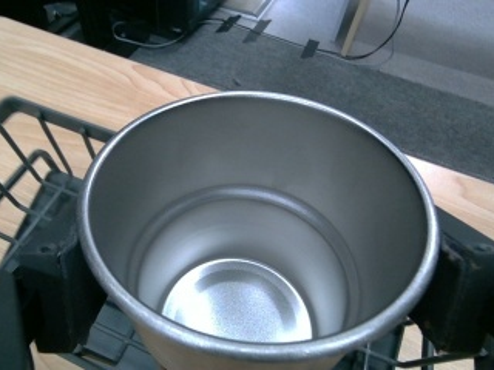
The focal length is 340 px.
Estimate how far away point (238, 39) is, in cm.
147.4
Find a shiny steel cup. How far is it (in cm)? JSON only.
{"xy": [258, 219], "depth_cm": 11.3}
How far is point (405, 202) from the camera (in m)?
0.07
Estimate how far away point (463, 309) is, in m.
0.06
